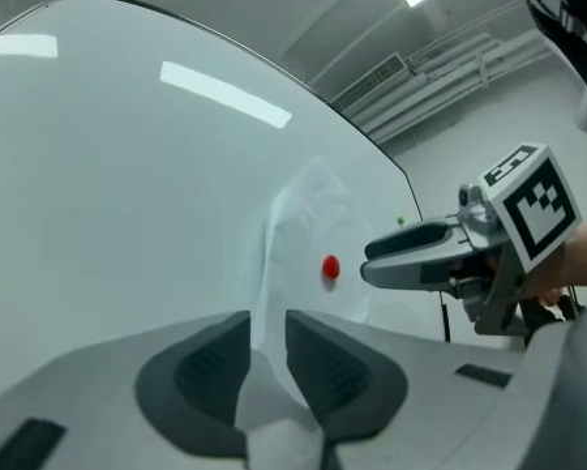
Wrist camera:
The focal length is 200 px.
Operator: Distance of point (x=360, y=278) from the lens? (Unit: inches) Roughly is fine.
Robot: 11
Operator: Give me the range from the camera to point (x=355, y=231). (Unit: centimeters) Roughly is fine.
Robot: 32
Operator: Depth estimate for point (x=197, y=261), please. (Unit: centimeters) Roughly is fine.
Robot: 14
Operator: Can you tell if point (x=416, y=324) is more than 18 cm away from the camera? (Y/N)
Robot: Y
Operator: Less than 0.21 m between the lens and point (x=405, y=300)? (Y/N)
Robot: N
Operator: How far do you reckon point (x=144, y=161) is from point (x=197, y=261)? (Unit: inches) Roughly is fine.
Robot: 4
